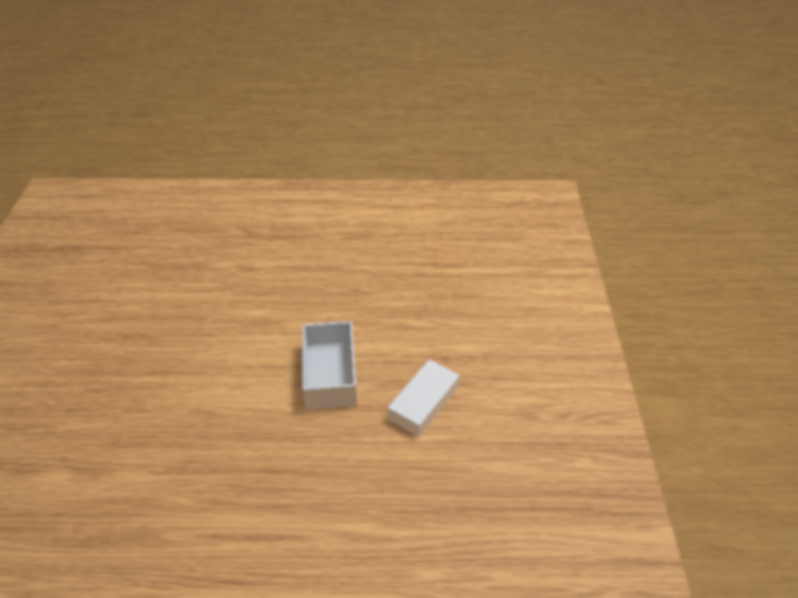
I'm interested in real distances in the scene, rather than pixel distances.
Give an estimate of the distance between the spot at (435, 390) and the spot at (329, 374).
0.107 meters

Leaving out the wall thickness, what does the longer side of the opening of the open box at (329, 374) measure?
0.077 meters

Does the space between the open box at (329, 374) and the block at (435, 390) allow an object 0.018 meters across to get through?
yes

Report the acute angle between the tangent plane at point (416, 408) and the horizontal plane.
0 degrees

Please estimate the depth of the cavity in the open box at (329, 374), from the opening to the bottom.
0.029 meters

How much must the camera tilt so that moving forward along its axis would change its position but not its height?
45 degrees

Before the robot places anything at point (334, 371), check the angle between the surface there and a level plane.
0 degrees

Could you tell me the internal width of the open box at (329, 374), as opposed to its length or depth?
0.044 meters

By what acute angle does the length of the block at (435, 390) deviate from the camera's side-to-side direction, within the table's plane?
56 degrees

